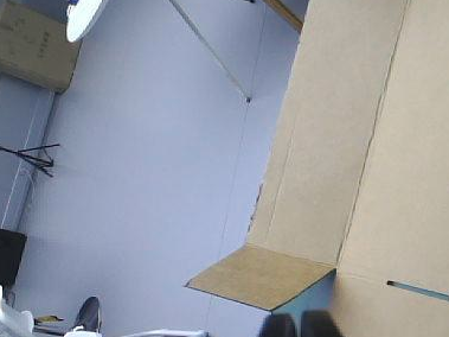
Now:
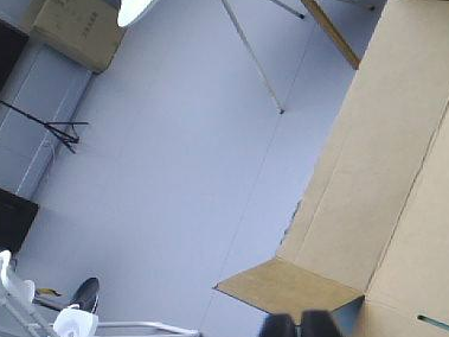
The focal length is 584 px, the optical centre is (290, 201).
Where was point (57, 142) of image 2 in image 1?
[33, 169]
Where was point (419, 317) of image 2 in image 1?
[388, 283]
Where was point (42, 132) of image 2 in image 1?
[15, 161]
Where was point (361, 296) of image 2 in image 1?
[333, 269]
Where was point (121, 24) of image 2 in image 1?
[71, 39]
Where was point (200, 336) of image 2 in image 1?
[207, 335]
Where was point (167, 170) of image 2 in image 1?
[146, 177]
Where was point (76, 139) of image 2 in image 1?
[51, 162]
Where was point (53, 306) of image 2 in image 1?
[57, 332]
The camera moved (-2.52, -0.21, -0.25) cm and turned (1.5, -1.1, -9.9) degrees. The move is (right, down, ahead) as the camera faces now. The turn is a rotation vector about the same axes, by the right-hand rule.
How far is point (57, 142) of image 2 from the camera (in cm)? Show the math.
Same point in image 1: (33, 169)
Lens distortion: small
Corrected for the turn = (33, 169) rotated by (-1.5, 1.1, 9.9) degrees = (55, 142)
Disparity in x = 55 - 57 = -2 px, too small to triangulate
Depth: about 597.9 cm
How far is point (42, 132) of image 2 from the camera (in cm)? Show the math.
Same point in image 1: (15, 161)
Lens distortion: small
Corrected for the turn = (15, 161) rotated by (-1.5, 1.1, 9.9) degrees = (39, 131)
Disparity in x = 39 - 42 = -3 px, too small to triangulate
Depth: about 590.8 cm
